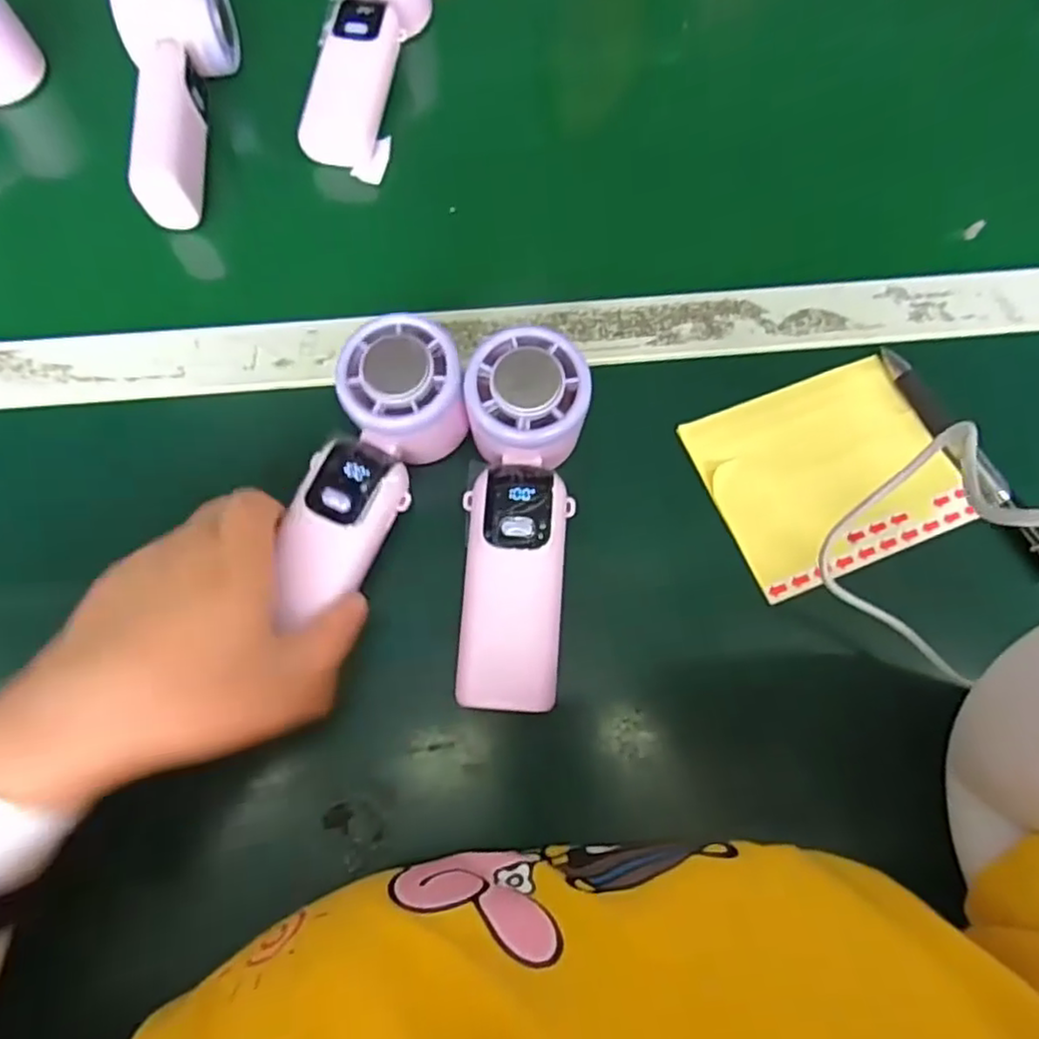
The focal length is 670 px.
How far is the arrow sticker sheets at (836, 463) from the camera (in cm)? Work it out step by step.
Edge pixels: (722, 518), (929, 431)
Actual size ≈ 11.4 cm
Apparent size = sqrt((929 - 722)^2 + (518 - 431)^2) = 225 px
Distance = focal length * actual size / apparent size = 670 * 11.4 / 225 = 33.9 cm
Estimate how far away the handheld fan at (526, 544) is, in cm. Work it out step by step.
Edge pixels: (529, 327), (519, 711)
Actual size ≈ 17.7 cm
Apparent size = sqrt((529 - 519)^2 + (711 - 327)^2) = 384 px
Distance = focal length * actual size / apparent size = 670 * 17.7 / 384 = 30.9 cm
